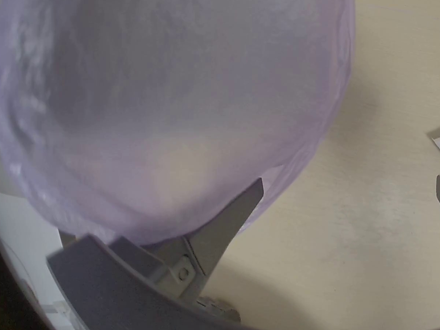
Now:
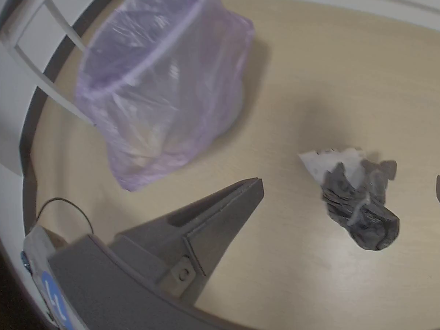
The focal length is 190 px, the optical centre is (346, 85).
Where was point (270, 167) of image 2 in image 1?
[388, 161]
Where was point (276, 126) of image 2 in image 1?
[385, 97]
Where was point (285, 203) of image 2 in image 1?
[414, 208]
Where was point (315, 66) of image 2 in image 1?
[419, 3]
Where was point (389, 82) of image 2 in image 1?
out of view
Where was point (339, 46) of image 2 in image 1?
out of view
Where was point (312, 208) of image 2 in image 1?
out of view
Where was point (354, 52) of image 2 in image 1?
out of view
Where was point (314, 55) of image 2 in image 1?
out of view
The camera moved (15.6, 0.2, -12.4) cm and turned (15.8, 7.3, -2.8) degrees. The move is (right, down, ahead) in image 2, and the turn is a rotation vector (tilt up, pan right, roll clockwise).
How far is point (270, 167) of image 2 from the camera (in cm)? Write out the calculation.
Match in image 1: (388, 161)
Lens distortion: too large to triangulate
Depth by eye ≈ 31.5 cm
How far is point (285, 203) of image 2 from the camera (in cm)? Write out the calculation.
Match in image 1: (414, 208)
Lens distortion: too large to triangulate
Depth by eye ≈ 28.5 cm
